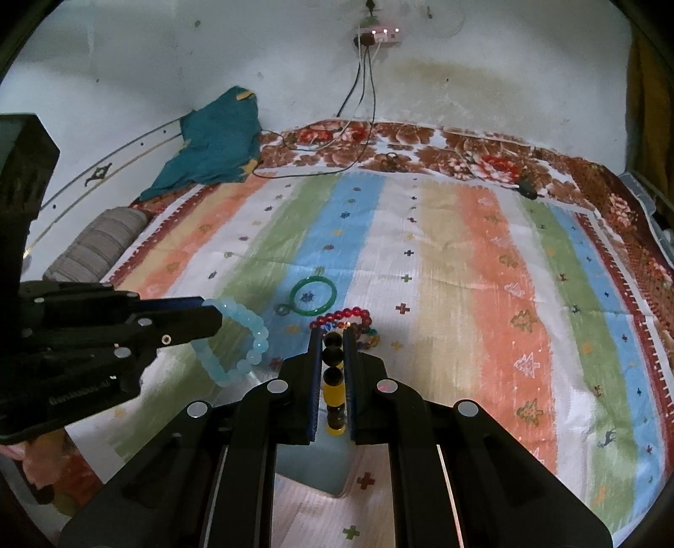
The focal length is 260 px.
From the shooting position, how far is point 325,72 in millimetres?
775

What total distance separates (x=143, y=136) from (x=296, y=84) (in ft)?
2.333

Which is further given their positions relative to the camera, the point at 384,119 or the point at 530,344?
the point at 384,119

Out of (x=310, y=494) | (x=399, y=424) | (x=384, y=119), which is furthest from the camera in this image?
(x=384, y=119)

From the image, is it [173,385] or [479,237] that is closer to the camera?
[173,385]

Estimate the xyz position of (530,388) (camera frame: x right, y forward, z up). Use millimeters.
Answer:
(247, 237, -144)

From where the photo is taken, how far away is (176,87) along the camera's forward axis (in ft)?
2.809

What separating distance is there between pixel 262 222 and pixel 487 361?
50.4 cm

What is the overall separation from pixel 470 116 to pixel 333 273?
831mm

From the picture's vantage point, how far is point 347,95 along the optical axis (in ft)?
2.715

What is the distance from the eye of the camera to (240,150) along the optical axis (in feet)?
2.701

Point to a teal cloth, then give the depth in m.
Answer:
[213,143], 0.797 m

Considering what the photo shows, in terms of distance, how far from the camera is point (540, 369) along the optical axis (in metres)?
0.251

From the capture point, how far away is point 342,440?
0.230m

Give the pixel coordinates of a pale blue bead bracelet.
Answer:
(238, 344)

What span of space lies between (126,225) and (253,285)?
53.1 centimetres

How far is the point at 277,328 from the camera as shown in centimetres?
35.3

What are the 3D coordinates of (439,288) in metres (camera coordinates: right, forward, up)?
(0.155, 0.367, -0.020)

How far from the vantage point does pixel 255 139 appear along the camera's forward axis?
0.906 m
